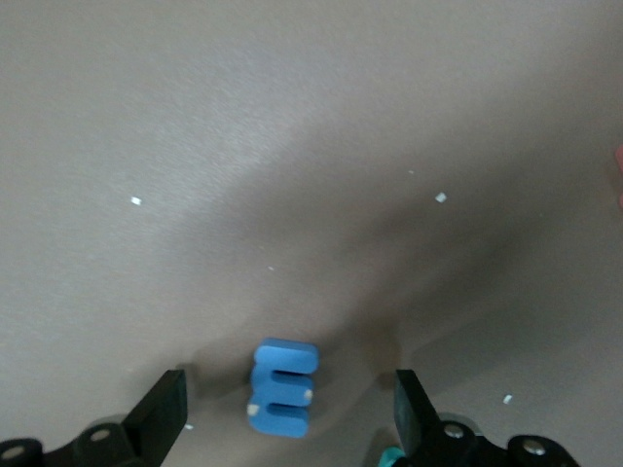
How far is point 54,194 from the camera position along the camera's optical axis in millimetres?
141

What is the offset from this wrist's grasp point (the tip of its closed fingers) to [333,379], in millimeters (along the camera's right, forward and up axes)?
(18, -13, 5)

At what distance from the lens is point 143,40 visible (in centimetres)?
13.4

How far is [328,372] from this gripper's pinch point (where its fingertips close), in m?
0.023

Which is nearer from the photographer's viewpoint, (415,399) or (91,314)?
(415,399)

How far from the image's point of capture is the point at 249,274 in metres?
0.145

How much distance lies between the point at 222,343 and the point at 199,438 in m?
0.043

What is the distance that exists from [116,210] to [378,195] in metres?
0.099

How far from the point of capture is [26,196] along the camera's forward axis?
14.1cm

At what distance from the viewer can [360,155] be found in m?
0.139

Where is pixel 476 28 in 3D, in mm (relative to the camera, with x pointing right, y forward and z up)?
(58, 133, 75)

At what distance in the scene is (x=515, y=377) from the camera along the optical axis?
5.93 inches

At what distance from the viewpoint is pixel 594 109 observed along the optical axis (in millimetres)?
137

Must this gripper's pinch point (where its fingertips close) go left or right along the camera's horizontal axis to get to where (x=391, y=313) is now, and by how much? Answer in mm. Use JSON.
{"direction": "right", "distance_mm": 41}

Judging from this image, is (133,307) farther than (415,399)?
Yes

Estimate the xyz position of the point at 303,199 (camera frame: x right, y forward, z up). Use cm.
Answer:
(-0.4, 14.1, 1.4)

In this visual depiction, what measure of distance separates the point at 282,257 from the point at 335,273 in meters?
0.021

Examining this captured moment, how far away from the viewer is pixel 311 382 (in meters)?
0.148

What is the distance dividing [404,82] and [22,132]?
14.2cm

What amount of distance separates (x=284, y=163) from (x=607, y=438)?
0.563 ft

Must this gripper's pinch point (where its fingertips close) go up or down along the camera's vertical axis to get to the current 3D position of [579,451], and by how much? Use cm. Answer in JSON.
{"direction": "down", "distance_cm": 2.6}

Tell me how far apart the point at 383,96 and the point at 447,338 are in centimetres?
9.6

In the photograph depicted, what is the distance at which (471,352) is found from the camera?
0.490ft

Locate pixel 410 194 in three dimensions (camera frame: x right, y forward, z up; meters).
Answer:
(0.036, 0.141, 0.016)

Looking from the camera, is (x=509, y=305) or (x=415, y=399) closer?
(x=415, y=399)
